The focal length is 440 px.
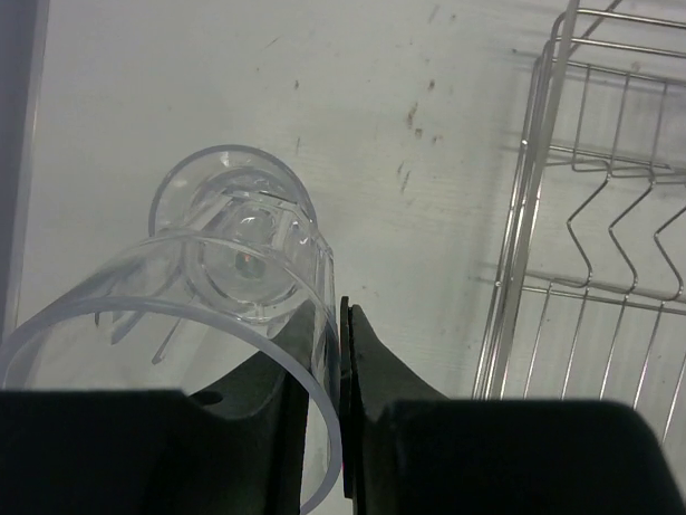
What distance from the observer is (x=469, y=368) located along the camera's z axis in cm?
36.6

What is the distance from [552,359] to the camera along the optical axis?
1.192 feet

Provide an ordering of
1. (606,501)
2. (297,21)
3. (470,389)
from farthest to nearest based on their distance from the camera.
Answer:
(470,389) > (297,21) > (606,501)

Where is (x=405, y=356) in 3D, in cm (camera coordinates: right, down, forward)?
(5.3, 8.4, 36.6)

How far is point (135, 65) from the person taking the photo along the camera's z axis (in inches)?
13.67

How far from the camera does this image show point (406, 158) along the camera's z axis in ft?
1.146

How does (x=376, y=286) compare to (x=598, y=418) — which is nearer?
(x=598, y=418)

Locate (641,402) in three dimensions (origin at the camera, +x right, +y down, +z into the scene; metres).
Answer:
(0.258, 0.125, 0.366)

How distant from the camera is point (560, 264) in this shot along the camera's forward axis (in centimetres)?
35.4

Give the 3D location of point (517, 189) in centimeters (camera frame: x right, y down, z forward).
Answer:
(14.2, -5.5, 35.0)

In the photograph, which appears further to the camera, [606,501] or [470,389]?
[470,389]

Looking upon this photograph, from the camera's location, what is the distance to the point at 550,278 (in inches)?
14.01

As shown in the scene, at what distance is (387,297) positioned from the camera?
14.23 inches

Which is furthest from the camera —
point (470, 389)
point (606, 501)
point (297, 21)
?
point (470, 389)

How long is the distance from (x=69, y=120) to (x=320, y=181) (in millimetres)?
209

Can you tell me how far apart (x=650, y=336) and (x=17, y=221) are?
0.543 m

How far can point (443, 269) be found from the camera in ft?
1.174

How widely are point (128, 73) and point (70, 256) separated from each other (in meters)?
0.158

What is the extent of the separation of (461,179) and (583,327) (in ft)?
0.535

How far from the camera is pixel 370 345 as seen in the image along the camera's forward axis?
11.0 centimetres

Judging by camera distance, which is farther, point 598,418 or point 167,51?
point 167,51

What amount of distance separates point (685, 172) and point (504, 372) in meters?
0.217

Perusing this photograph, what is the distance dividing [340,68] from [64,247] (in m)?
0.271
